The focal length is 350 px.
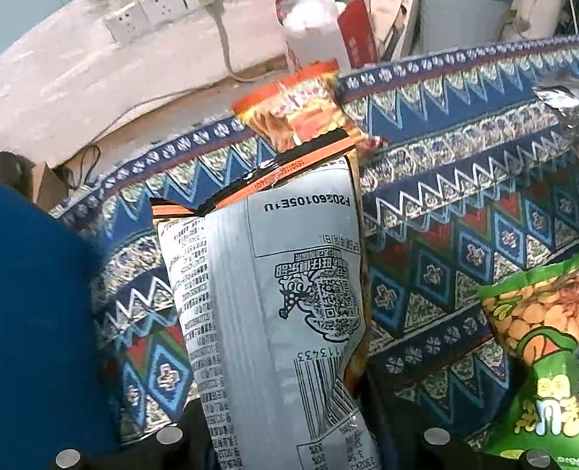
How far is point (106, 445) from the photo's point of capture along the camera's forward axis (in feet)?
0.576

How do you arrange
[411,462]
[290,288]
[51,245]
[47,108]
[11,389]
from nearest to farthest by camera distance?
[411,462], [290,288], [11,389], [51,245], [47,108]

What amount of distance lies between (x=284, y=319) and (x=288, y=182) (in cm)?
4.6

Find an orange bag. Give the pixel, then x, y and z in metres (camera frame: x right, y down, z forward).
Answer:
[303, 114], at (0.008, -0.076, 0.211)

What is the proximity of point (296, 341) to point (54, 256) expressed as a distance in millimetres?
214

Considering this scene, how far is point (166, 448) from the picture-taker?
6.8 cm

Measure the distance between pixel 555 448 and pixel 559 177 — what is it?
22.4cm

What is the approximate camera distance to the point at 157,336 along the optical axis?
0.200m

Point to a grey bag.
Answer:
(280, 351)

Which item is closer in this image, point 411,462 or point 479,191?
point 411,462

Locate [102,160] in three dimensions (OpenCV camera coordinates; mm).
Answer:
(-501, -214, 838)

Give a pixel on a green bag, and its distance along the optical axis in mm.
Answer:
(546, 351), 131 mm

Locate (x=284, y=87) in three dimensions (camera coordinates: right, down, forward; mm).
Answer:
(-4, -103, 228)

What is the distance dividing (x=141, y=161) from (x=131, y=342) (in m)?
0.143

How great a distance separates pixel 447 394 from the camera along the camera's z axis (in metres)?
0.181

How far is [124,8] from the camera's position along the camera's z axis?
1.865ft

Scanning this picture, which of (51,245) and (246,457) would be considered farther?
(51,245)

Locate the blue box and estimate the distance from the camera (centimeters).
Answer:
(29, 305), 16.5 centimeters

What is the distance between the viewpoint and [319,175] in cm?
11.2

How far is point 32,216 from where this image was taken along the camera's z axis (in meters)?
0.197

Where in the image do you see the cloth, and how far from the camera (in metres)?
(446, 237), 0.227 metres

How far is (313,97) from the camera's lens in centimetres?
21.3
